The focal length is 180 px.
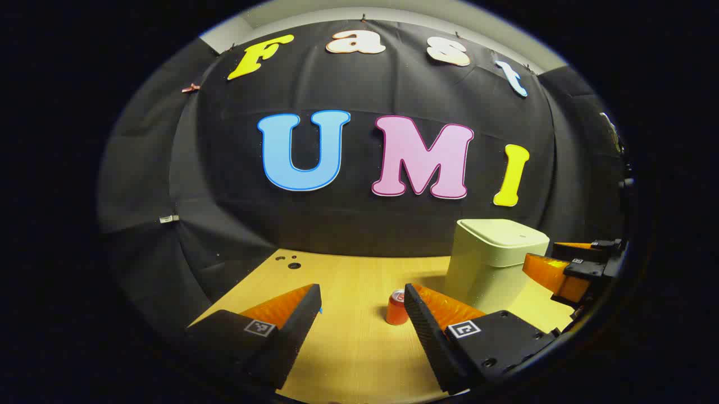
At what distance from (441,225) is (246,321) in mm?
691

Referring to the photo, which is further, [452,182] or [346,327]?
[452,182]

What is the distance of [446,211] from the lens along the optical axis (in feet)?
2.035

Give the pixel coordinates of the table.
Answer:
(359, 348)

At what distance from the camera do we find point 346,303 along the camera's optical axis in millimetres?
461

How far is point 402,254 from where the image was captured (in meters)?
0.715

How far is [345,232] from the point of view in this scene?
681mm

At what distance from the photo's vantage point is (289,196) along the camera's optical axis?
24.36 inches

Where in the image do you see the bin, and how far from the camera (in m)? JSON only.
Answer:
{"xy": [494, 261], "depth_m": 0.247}

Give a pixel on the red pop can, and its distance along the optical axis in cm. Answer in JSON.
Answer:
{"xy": [396, 310], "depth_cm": 34.8}

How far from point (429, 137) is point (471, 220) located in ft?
1.105

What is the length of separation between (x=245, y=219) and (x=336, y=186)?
0.438m

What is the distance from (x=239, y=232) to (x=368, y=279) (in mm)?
607

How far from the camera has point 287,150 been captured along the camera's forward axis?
1.818 ft

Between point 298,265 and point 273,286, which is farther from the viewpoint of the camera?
point 298,265

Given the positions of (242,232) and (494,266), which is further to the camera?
(242,232)

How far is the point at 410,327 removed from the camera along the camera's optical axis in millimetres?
350

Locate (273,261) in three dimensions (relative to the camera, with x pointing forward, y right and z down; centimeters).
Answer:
(68.1, -37.6, 26.1)

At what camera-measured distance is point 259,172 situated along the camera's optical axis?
58.2 cm

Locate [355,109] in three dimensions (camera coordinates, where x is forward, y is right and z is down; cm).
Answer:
(51.5, -1.8, -37.3)
